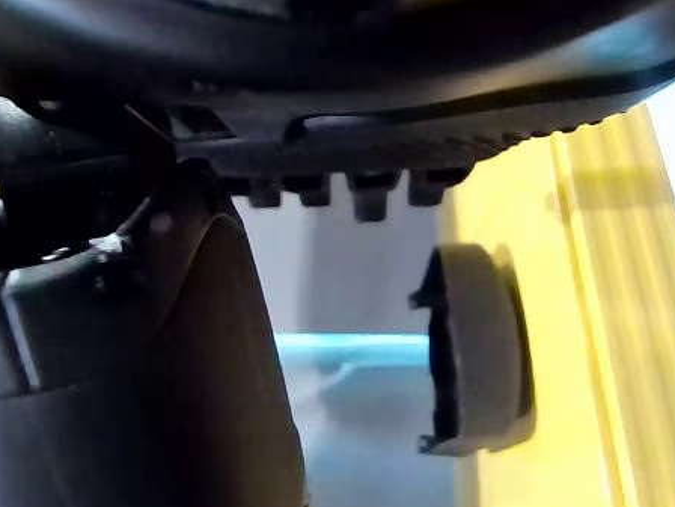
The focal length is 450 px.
Prompt: Check whether the spot at pixel 440,159 lies at a greater depth than the spot at pixel 538,50.
A: No B: Yes
Response: B

Prompt: Check whether the spot at pixel 356,30 lies at a greater depth than the spot at pixel 222,263.
A: Yes B: No
Response: B

Prompt: Is the spot at pixel 9,74 out past 2cm from the camera?
A: Yes B: No
Response: A

Prompt: What's the straight distance from the spot at pixel 440,159 over to the spot at pixel 9,74?
A: 6.6cm B: 12.5cm C: 23.4cm
Response: A

Prompt: Find the distance between the spot at pixel 473,129 and the camera.
A: 7.1cm B: 1.9cm C: 3.6cm D: 13.8cm
Response: A

Prompt: Tell me how far into the scene the spot at pixel 528,98 sits, measured from the camera.
A: 3.9cm B: 2.4cm C: 6.6cm
Response: C

